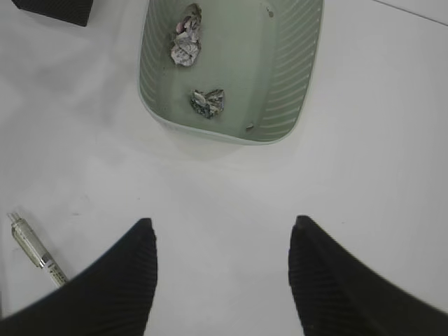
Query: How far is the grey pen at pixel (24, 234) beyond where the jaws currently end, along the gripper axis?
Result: Approx. 7.0 inches
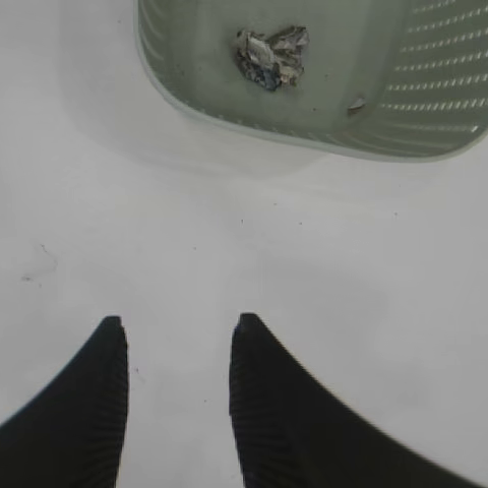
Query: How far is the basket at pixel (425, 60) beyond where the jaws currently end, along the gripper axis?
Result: Approx. 6.3 inches
